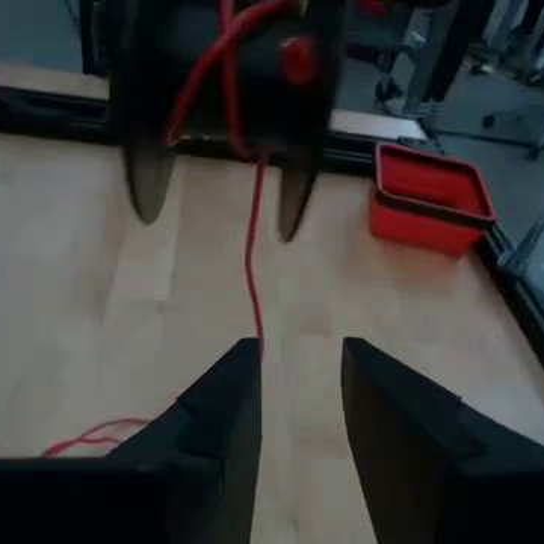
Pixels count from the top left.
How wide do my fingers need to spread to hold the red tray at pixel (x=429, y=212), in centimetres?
around 11.7 cm
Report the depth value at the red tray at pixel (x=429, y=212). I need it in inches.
around 17.6 in
